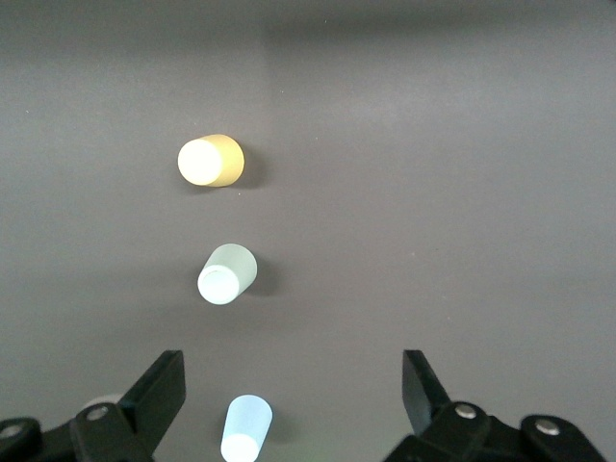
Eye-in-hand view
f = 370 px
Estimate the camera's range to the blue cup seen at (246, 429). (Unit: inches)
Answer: 22.1 in
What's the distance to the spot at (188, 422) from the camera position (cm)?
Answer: 64.1 cm
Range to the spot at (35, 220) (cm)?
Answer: 57.1 cm
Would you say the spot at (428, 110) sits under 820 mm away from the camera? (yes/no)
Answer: Yes
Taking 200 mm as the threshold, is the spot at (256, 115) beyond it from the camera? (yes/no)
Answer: Yes
